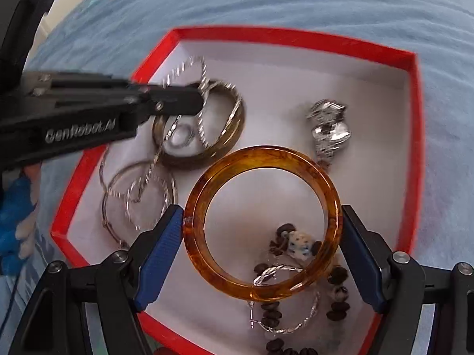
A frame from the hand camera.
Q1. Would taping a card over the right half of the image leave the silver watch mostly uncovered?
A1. No.

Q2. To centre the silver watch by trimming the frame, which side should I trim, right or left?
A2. Left.

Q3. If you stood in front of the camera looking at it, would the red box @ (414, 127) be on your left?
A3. Yes.

